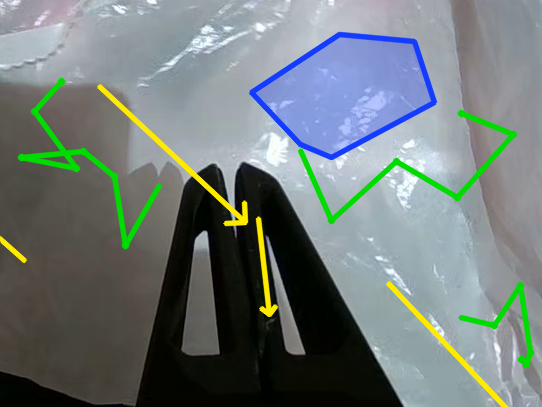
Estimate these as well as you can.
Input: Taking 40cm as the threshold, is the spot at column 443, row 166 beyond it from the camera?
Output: no
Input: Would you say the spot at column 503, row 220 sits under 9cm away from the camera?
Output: no
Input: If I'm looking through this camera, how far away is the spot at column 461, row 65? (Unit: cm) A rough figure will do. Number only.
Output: 22
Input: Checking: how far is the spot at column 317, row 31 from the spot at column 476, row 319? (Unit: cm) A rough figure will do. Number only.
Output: 12
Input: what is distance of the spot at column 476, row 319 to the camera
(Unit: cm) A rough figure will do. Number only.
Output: 22
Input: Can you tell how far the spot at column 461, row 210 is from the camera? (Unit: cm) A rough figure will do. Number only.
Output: 22
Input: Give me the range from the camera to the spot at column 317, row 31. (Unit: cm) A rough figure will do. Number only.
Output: 21
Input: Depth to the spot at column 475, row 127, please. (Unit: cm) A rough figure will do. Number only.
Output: 22
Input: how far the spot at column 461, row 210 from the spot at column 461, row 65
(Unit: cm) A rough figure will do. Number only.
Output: 5
